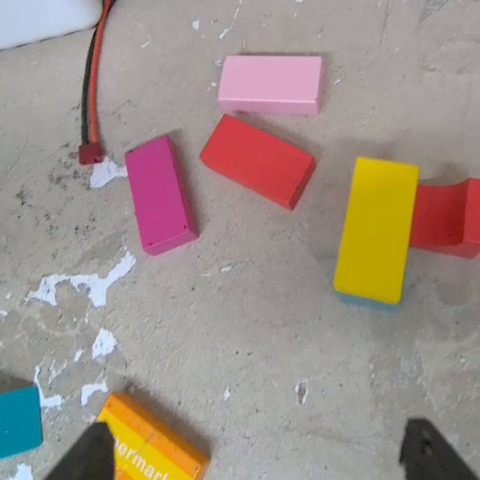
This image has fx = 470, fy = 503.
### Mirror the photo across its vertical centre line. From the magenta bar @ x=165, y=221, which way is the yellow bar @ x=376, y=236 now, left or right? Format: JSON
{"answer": "left"}

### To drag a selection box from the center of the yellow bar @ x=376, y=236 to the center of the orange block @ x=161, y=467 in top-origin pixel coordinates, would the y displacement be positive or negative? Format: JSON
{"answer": "positive"}

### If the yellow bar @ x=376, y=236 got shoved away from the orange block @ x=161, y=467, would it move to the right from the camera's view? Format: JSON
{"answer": "yes"}

